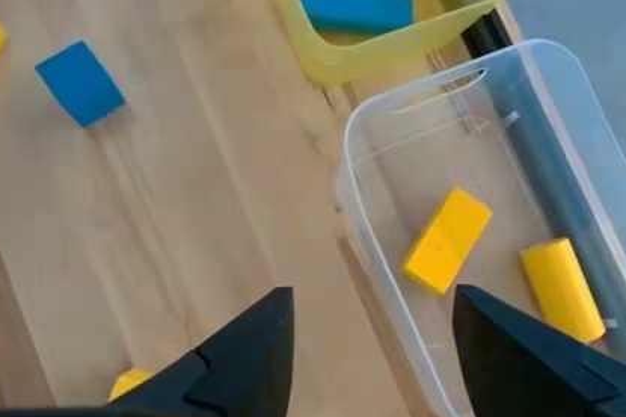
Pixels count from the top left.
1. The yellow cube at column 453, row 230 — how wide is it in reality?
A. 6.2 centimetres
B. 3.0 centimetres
B
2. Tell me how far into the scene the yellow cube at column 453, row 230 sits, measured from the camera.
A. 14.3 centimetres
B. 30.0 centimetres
B
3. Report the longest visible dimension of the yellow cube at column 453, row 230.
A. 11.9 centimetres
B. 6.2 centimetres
B
